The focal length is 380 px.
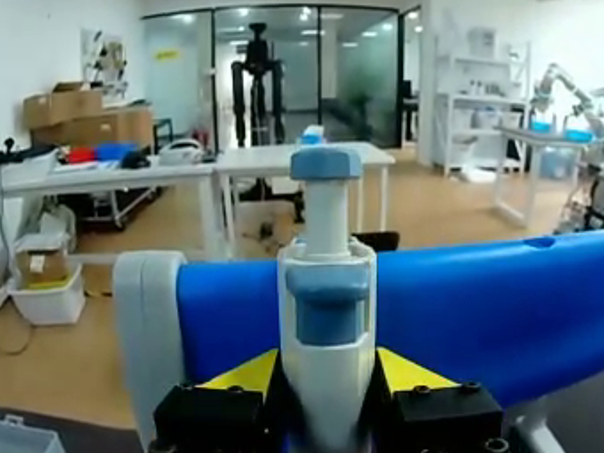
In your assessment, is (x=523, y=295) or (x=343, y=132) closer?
(x=523, y=295)

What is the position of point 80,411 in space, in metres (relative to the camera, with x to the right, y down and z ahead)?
(-0.887, 0.737, 1.181)

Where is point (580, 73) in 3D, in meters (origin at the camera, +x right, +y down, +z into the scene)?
(3.929, -2.157, 3.965)

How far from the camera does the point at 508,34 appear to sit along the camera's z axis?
3.853 m

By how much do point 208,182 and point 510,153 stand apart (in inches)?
170.13

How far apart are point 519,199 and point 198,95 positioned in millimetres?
4660

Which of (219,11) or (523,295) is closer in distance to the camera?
(523,295)

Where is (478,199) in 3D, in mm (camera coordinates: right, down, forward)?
(1713, -250, 3380)

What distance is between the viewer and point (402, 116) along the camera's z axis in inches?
220.37

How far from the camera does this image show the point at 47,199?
247.2cm

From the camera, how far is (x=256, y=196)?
305.9 cm

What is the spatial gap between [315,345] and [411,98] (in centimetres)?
598.8

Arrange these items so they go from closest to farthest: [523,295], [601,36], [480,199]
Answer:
[523,295]
[480,199]
[601,36]

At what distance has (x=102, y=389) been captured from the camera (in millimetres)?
1313

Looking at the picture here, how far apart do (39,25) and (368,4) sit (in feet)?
14.834

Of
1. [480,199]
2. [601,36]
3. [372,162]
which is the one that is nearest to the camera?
[372,162]

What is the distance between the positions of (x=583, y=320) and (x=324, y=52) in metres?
5.822

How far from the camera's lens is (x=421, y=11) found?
4.131 m

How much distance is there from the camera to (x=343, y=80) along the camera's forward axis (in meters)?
5.452

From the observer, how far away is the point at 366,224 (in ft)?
9.612

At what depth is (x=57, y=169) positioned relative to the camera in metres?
1.587

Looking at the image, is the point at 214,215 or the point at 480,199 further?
the point at 480,199

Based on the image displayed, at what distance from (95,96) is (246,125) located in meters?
1.573
